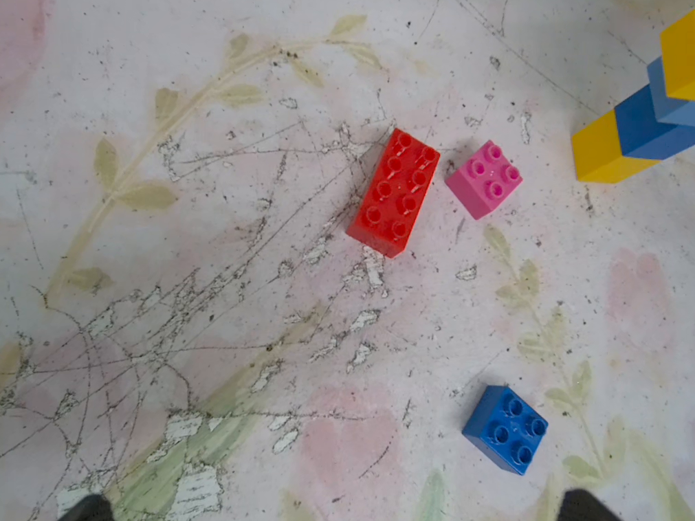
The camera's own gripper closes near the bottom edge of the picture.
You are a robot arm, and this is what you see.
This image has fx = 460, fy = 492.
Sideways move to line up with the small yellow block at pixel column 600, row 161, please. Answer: 17 cm right
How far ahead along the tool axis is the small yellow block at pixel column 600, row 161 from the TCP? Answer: 23 cm
